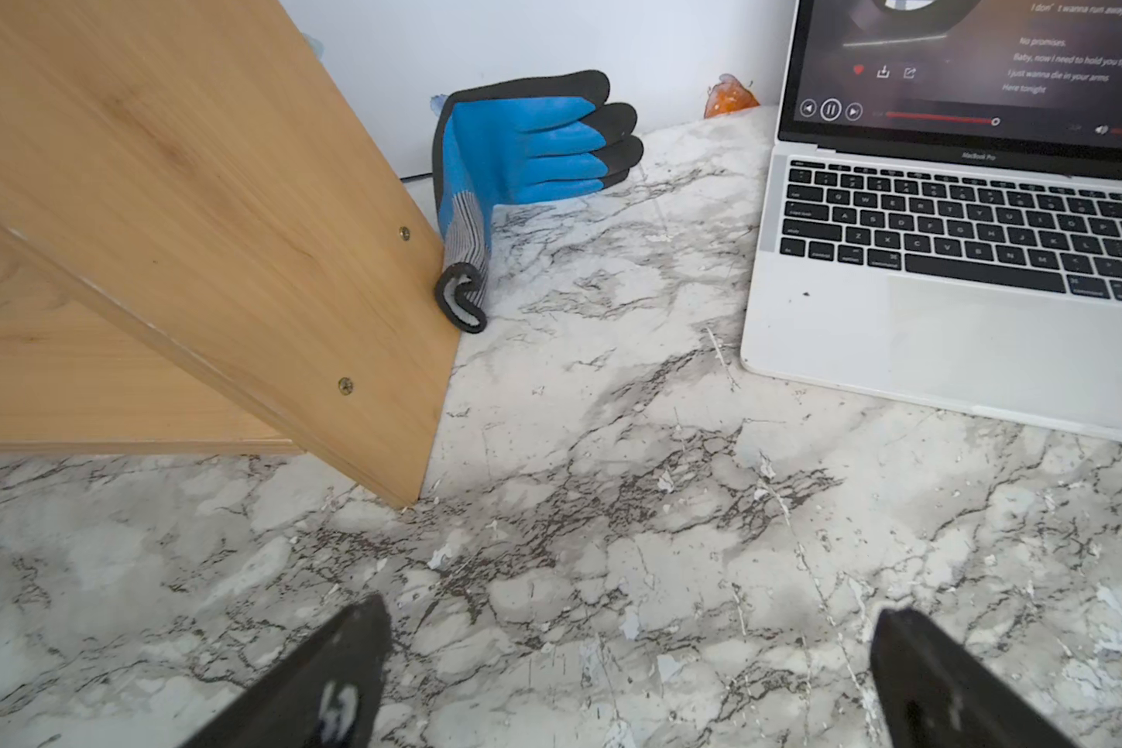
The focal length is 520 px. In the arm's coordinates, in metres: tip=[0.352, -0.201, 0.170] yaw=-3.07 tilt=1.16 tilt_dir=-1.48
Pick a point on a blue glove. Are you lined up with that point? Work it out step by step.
Blue glove: at (528, 143)
Going straight down, the gripper lands at: (643, 725)
Offset right in the image ≈ -0.075 m
Offset up in the image ≈ 0.316 m
Image right, in the arm's axes = (cos(yaw), sin(yaw)) = (cos(-3.07), sin(-3.07)) = (-0.997, -0.072)
Image up, in the arm's axes = (-sin(yaw), cos(yaw)) = (0.072, -0.997)
Move = offset right × image right + offset up × image up = -0.075 × (-0.997, -0.072) + 0.316 × (0.072, -0.997) = (0.098, -0.310) m
Goal = tip + move = (0.352, -0.201) + (0.098, -0.310) = (0.450, -0.511) m
Distance to move = √(0.098² + (-0.310)²) = 0.325 m
Lined up (within 0.02 m)? 0.325 ≥ 0.02, so no
